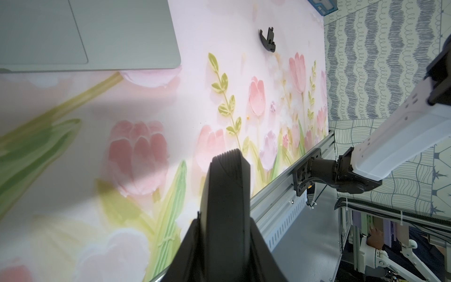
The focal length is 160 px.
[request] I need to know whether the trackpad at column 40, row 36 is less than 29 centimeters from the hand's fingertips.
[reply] yep
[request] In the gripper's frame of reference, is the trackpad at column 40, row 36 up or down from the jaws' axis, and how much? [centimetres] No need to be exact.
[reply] 10 up
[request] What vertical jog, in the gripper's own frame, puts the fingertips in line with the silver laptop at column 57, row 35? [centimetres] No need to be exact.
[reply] 10 up
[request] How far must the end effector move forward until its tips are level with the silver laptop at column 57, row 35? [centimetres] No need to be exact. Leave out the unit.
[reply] 7
